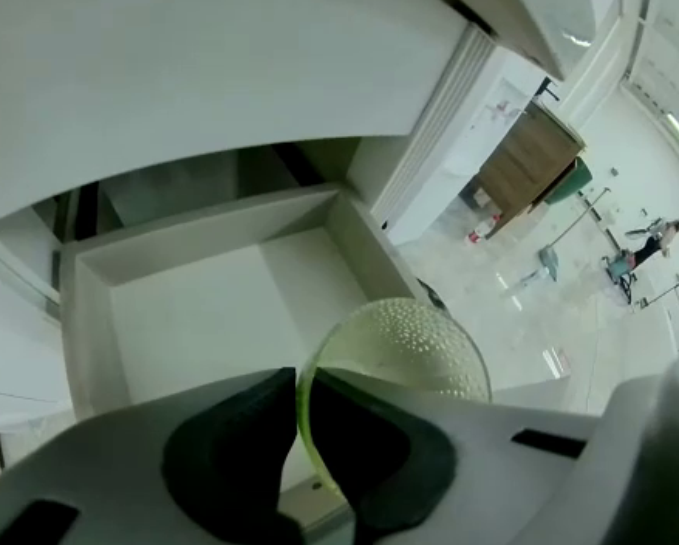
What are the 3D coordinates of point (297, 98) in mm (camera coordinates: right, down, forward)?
(-18, -84, 94)

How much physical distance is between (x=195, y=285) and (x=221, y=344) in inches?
2.29

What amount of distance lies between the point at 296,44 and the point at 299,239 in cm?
18.5

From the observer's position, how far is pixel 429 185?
0.700 meters

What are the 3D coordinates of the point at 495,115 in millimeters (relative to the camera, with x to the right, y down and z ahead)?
(455, -423, 527)

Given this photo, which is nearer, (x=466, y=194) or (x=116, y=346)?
(x=116, y=346)

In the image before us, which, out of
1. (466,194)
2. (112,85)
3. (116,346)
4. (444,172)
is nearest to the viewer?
(112,85)

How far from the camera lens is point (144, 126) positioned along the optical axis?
0.204 ft

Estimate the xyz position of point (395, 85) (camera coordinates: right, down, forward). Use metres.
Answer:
(0.038, -0.111, 0.117)

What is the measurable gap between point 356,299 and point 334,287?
1.00 inches

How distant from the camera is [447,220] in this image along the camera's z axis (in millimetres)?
1314

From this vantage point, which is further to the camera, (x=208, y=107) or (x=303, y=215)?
(x=303, y=215)

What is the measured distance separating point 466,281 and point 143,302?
1254mm

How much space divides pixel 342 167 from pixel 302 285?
5.24 inches

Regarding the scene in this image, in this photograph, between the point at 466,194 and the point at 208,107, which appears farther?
the point at 466,194

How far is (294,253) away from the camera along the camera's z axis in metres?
0.235

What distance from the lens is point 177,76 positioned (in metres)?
0.056

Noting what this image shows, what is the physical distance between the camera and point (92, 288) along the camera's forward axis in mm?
116

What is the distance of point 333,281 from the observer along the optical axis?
238 mm

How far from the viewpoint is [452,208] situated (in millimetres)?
1402

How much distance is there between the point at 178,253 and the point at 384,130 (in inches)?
7.49

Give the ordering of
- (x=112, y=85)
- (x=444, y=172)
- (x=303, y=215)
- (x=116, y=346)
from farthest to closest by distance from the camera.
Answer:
(x=444, y=172), (x=303, y=215), (x=116, y=346), (x=112, y=85)

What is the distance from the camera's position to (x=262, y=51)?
66 millimetres
